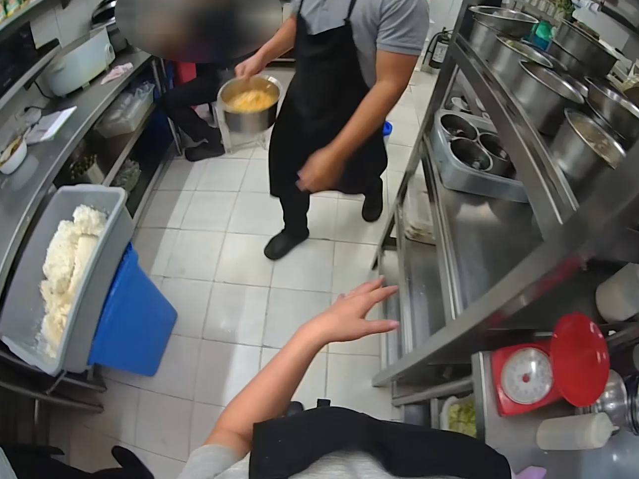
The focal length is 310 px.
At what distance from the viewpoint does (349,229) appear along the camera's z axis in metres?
1.625

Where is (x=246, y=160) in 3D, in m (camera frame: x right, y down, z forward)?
(-0.481, -0.521, 1.914)

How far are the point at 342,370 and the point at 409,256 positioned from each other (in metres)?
0.630

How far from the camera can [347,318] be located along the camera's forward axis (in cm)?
39.1

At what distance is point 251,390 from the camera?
1.140ft

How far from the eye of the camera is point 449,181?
70.0 cm

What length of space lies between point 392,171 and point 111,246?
1.557 meters

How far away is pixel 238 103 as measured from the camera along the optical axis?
2.901 feet

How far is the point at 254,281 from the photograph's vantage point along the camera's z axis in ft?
4.822

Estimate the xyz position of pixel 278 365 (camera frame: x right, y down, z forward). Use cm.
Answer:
(-5.4, 15.6, 35.8)

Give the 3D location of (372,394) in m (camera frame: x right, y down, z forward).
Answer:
(0.225, 0.675, 1.200)

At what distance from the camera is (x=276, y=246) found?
150.4 cm

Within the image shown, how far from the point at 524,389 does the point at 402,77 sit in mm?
761

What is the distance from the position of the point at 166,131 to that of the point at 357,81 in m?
1.388

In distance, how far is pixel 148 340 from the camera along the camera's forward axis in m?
1.112

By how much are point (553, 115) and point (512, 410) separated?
0.523 m

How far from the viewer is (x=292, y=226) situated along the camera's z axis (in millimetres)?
1478
